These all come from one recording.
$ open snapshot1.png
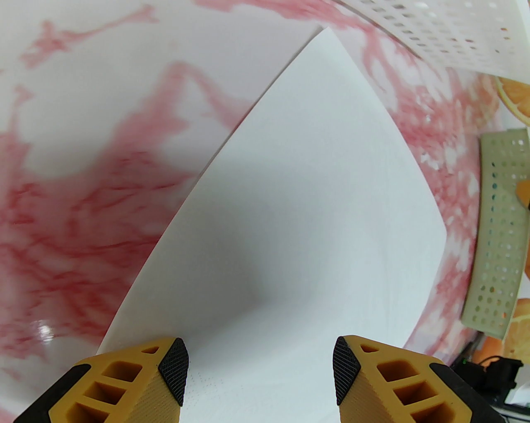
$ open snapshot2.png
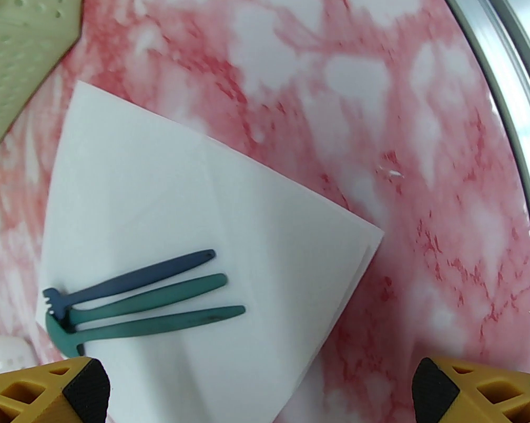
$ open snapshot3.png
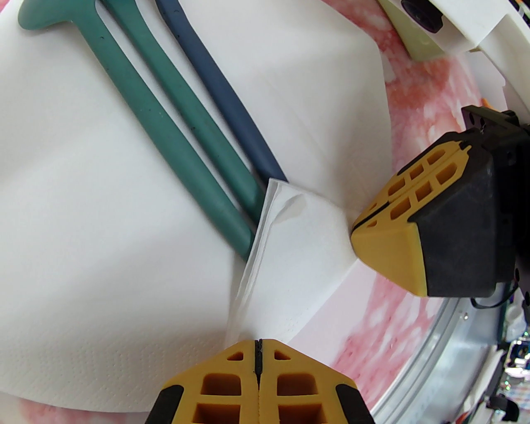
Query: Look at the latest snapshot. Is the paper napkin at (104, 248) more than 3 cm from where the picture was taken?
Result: Yes
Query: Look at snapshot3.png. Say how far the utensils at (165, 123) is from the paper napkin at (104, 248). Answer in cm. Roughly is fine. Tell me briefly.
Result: Roughly 4 cm.
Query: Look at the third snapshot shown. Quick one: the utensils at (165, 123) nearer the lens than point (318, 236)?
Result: Yes
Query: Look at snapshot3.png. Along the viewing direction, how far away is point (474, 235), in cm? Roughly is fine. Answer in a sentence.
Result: It's 7 cm away.
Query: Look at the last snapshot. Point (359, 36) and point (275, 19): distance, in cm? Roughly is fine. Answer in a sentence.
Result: My estimate is 7 cm.
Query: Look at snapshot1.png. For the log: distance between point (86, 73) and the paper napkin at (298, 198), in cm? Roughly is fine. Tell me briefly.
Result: About 9 cm, straight-line.
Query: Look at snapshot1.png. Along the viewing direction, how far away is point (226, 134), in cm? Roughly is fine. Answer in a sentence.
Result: That's 10 cm.
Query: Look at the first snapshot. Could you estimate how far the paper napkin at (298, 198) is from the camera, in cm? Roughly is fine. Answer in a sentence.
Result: The depth is 11 cm.
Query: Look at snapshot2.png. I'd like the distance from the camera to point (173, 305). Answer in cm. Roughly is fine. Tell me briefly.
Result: 15 cm from the camera.
